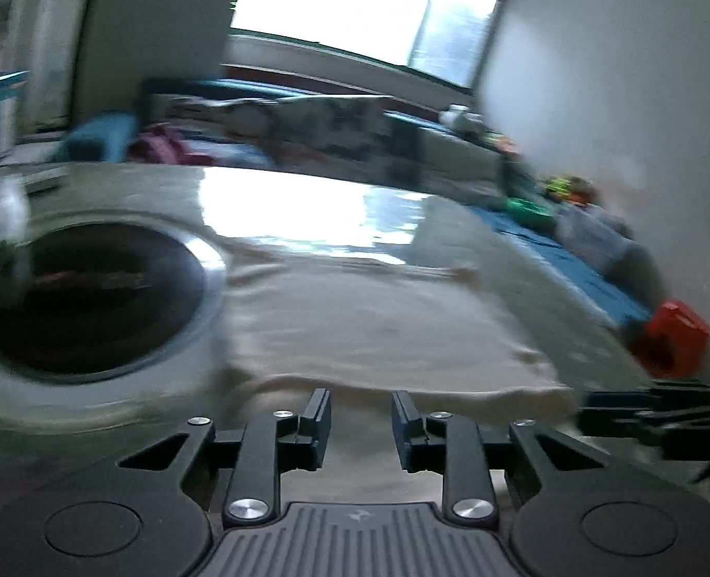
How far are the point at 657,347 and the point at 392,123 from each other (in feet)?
5.79

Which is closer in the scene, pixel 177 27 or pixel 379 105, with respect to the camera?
pixel 177 27

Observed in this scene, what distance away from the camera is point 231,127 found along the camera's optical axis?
5.133 ft

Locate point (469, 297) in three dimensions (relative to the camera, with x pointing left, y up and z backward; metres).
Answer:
(-0.123, -0.009, -0.400)

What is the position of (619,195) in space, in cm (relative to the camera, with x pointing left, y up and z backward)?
(-147.5, 54.3, -173.7)

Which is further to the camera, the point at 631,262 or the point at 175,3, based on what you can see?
the point at 631,262

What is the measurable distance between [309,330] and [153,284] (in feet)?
0.44

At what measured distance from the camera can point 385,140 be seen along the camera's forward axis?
190.9cm

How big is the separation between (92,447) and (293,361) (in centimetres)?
14.0

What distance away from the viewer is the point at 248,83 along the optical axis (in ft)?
5.58

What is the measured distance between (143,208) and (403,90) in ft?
8.59

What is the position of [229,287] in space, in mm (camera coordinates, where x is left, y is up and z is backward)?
(101, 1, -299)

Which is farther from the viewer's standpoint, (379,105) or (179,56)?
(379,105)

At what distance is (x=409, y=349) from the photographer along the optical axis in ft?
0.97

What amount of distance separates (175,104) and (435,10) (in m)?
2.11

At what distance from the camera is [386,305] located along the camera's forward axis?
13.40 inches

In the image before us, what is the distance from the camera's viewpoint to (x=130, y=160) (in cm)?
117.4

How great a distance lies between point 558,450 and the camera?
0.248 ft

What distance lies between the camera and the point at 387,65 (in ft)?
8.14

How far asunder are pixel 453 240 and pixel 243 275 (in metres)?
0.33

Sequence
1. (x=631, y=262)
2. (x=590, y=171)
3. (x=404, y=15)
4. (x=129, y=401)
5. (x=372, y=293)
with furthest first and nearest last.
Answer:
(x=404, y=15), (x=590, y=171), (x=631, y=262), (x=372, y=293), (x=129, y=401)

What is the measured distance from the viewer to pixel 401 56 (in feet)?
8.18

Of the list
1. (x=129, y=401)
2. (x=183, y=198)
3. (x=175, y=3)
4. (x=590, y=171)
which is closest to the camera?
(x=129, y=401)
